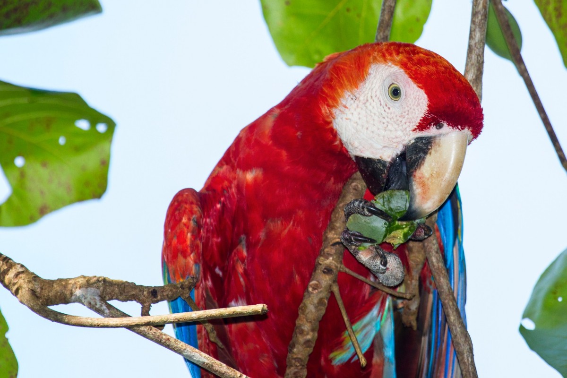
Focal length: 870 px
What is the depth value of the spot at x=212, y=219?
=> around 83cm
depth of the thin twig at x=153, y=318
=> around 56cm
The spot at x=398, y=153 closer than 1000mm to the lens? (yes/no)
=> yes
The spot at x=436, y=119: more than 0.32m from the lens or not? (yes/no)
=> yes
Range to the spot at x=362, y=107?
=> around 75cm
